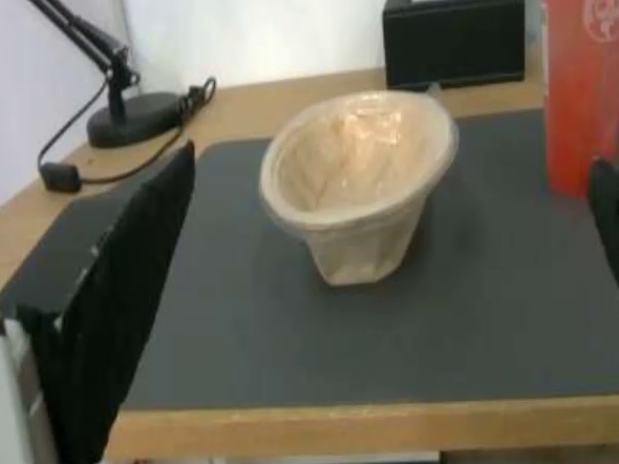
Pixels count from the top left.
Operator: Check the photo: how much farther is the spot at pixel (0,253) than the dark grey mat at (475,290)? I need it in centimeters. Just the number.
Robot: 18.9
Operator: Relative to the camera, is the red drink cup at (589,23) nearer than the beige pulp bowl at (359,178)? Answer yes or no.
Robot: Yes
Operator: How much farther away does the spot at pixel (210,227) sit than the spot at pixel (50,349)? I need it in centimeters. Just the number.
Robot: 41.8
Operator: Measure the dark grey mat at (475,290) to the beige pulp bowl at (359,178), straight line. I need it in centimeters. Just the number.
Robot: 14.7
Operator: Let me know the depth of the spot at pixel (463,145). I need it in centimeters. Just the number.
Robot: 54.0
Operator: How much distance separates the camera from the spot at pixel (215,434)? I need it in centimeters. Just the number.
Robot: 32.2
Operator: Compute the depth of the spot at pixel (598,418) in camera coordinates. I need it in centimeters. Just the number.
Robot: 26.7
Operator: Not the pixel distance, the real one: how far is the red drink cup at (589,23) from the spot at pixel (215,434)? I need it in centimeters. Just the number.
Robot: 34.0
